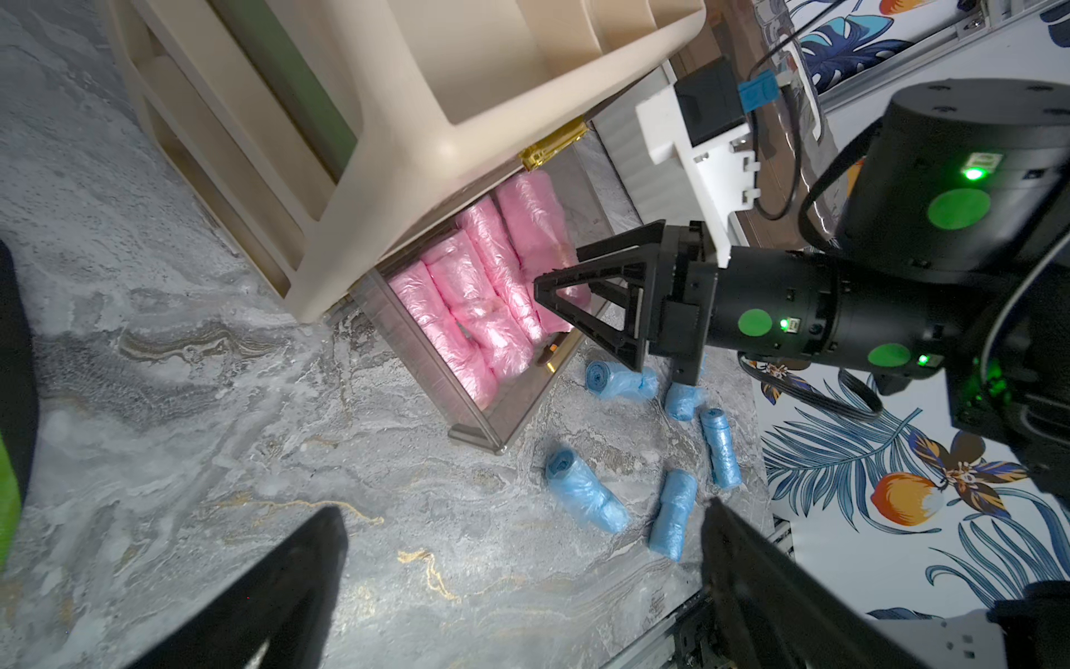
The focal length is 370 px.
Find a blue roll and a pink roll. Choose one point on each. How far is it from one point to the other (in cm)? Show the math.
Blue roll: at (588, 500), depth ~ 38.8 cm
Pink roll: at (414, 286), depth ~ 24.6 cm
Gap in the image plane ~ 24.1 cm
Depth gap = 38.8 - 24.6 = 14.2 cm
Distance = sqrt(gap in the image plane**2 + depth gap**2) = sqrt(24.1**2 + 14.2**2) = 28.0 cm
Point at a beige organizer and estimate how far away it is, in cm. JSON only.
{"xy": [369, 142], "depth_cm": 8.9}
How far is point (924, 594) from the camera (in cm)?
60.2
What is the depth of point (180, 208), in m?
0.25
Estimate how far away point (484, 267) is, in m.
0.28
